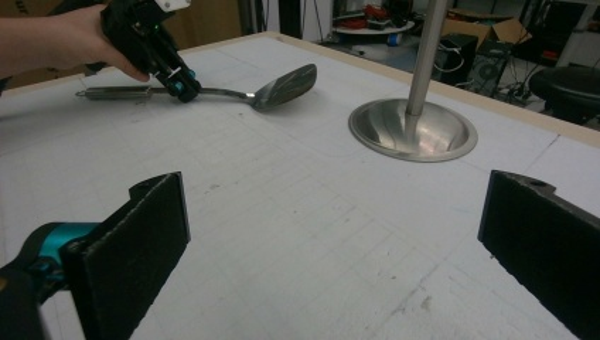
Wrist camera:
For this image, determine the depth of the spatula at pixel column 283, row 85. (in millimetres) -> About 393 millimetres.
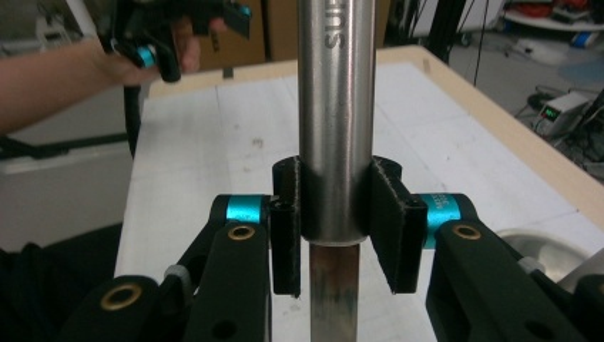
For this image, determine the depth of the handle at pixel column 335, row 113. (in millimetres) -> About 87 millimetres.
